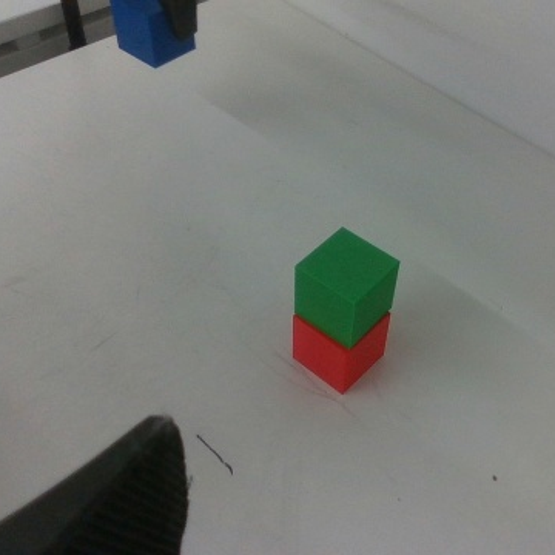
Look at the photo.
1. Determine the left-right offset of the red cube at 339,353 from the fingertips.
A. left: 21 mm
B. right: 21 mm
A
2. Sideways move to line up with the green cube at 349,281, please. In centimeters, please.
Left: 1.5 cm.
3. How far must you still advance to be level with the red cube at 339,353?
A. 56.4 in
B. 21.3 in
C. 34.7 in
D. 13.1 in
D
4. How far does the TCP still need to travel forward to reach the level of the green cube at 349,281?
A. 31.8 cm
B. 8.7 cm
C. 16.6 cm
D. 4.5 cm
A
